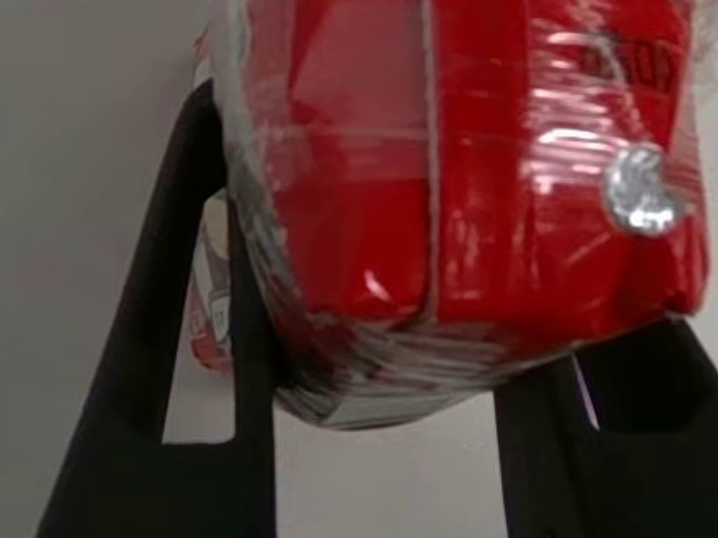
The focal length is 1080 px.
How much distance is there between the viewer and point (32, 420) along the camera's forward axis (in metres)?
0.14

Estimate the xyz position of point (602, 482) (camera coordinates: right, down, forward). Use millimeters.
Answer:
(17, 15, 78)

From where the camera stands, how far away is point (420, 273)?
0.06 metres

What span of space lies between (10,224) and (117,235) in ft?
0.05

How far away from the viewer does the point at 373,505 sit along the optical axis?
0.504 feet

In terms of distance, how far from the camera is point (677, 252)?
0.220 ft

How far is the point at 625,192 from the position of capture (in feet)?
0.22

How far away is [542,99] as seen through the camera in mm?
65

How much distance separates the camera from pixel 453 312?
6.3 cm

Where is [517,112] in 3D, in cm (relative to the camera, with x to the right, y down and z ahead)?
(0.9, -0.9, 6.5)

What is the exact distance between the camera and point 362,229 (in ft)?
0.21

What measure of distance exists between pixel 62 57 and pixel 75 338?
0.04 metres

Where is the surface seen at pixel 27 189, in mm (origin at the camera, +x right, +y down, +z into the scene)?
(-47, -11, 148)

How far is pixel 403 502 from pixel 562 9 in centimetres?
10.1

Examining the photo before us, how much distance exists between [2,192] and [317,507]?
62 mm

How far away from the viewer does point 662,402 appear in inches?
3.39

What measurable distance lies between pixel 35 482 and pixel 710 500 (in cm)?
9.6
